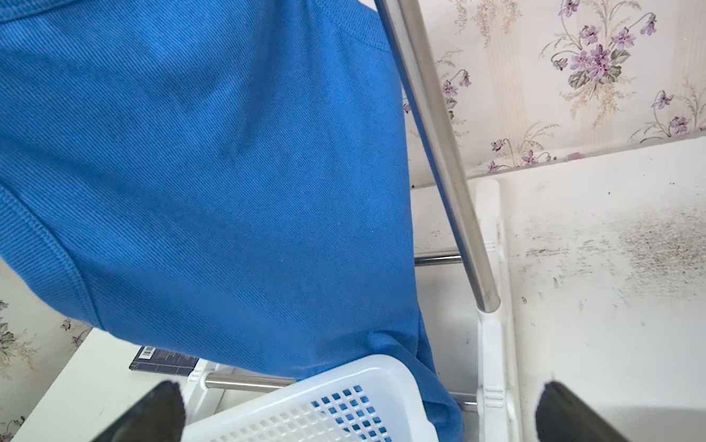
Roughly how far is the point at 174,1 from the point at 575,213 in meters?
0.475

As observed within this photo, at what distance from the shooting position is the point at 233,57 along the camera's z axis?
0.217m

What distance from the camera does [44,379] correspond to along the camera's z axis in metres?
0.722

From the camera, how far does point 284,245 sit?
27.6cm

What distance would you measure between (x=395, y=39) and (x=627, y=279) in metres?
0.354

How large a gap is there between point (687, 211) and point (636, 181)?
0.064m

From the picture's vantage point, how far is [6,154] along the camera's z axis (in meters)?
0.167

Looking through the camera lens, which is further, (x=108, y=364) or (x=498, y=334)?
(x=108, y=364)

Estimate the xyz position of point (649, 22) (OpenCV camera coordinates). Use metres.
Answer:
(0.360, -0.224, 0.415)

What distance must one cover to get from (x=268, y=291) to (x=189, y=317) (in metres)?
0.055

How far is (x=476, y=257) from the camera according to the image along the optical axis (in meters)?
0.304

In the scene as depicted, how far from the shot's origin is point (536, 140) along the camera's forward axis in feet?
1.788

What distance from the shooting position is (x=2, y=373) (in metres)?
0.668

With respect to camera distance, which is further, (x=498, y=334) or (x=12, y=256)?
(x=498, y=334)

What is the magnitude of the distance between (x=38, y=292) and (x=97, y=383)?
55.3 cm

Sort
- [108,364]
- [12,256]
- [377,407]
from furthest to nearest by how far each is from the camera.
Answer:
[108,364], [377,407], [12,256]

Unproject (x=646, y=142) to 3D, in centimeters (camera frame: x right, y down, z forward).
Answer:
(42.7, -10.7, 50.7)

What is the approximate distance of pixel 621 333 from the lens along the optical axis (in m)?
0.346

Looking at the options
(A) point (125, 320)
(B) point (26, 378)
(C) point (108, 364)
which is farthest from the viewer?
(B) point (26, 378)

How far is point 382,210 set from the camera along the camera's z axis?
0.325m

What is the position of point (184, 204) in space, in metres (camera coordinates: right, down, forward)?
(-0.106, -0.010, 0.225)

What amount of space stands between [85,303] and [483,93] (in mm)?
517

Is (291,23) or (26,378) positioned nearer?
(291,23)
